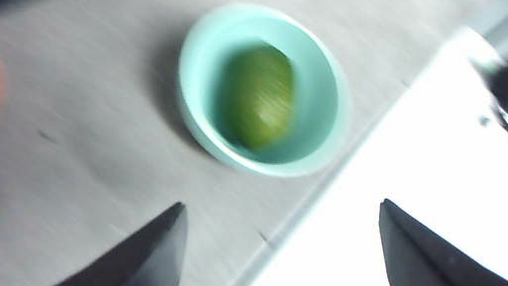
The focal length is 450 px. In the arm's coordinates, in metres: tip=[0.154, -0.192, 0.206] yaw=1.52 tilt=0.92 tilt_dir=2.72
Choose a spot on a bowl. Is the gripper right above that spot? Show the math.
Bowl: pixel (329, 71)
Going straight down, the gripper lands at: (154, 283)
Gap right in the image ≈ 0.100 m
Gap up in the image ≈ 0.148 m
Image right, in the arm's axes = (cos(yaw), sin(yaw)) = (cos(1.52), sin(1.52)) = (0.051, 0.999)
Image up, in the arm's axes = (-sin(yaw), cos(yaw)) = (-0.999, 0.051)
Move = gap right × image right + gap up × image up = 0.100 × (0.051, 0.999) + 0.148 × (-0.999, 0.051) = (-0.143, 0.107) m
New position = tip + move = (0.154, -0.192) + (-0.143, 0.107) = (0.011, -0.085) m
Length of the move = √((-0.143)² + 0.107²) = 0.179 m
Lined up (within 0.02 m)? 0.179 ≥ 0.02, so no
